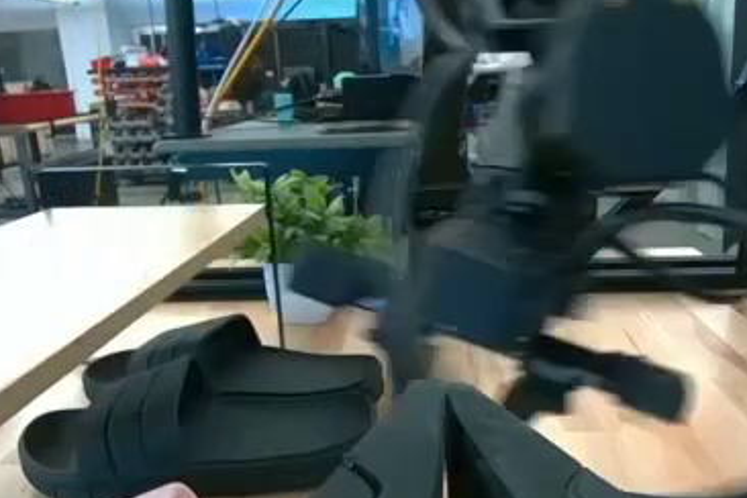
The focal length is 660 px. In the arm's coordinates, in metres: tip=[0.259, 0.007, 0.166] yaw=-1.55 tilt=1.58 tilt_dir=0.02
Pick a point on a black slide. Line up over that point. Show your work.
Black slide: pixel (164, 431)
Going straight down, the gripper lands: below the picture
Gap right in the picture ≈ -0.166 m
Gap up in the picture ≈ 0.303 m
Picture right, in the arm's axes = (cos(yaw), sin(yaw)) = (cos(-1.55), sin(-1.55)) = (0.021, -1.000)
Picture up, in the arm's axes = (-sin(yaw), cos(yaw)) = (1.000, 0.021)
Move = gap right · picture right + gap up · picture up = -0.166 · (0.021, -1.000) + 0.303 · (1.000, 0.021) = (0.300, 0.172) m
Target = tip + move = (0.259, 0.007) + (0.300, 0.172) = (0.559, 0.179) m
Distance to move = √(0.300² + 0.172²) = 0.346 m
Lined up before moving (within 0.02 m)? 0.346 ≥ 0.02, so no
